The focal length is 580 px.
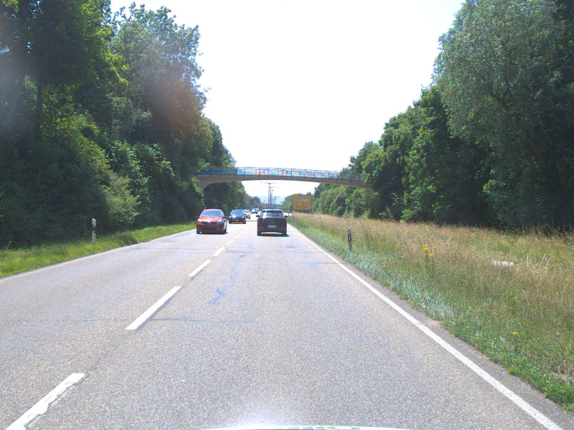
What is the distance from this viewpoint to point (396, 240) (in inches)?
769

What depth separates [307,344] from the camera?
6624mm

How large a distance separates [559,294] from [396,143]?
59958 millimetres

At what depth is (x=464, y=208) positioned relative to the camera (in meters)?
49.5

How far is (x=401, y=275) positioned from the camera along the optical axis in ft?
42.4

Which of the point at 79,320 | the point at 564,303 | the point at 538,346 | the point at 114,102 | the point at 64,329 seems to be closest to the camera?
the point at 538,346

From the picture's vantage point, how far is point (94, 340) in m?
6.60

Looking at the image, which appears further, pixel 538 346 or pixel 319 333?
pixel 319 333

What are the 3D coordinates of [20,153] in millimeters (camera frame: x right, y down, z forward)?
(-12769, -2831, 27662)

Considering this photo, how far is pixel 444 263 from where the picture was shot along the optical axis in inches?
550

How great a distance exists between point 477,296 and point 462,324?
9.81ft

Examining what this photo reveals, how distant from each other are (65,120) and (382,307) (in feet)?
92.1

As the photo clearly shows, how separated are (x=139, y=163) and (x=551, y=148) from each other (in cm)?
3113

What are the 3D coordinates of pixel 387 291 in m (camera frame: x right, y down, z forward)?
(1.91, 1.39, 11.02)

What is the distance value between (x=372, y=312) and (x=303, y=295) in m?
1.94

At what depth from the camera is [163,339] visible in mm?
6726

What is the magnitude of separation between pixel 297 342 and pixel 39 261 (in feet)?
34.0

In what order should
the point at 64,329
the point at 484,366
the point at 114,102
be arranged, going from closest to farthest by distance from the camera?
the point at 484,366 < the point at 64,329 < the point at 114,102

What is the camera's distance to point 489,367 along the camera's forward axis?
5812 millimetres

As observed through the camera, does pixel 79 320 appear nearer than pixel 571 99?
Yes

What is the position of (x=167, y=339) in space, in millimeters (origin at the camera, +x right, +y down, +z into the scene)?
(-1386, 1374, 6720)

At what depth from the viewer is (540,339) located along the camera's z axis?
689 cm

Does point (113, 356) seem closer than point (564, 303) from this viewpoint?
Yes
